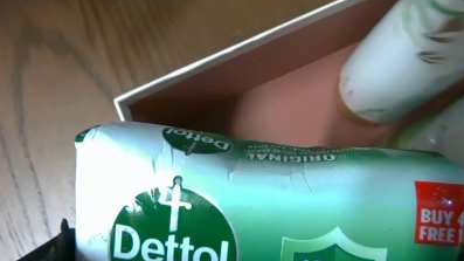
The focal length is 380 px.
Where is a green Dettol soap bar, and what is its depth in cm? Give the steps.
Location: (250, 238)
Edge pixels: (77, 228), (460, 234)
Span in the image = √((460 − 77)² + (234 − 228)²) = 383 px
True span ≈ 7.8 cm
Depth = focal length × true span / span in the image = 380 × 7.8 / 383 = 7.7 cm
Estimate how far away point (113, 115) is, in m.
0.264
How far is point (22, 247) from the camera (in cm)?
24.9
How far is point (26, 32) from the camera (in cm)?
27.2
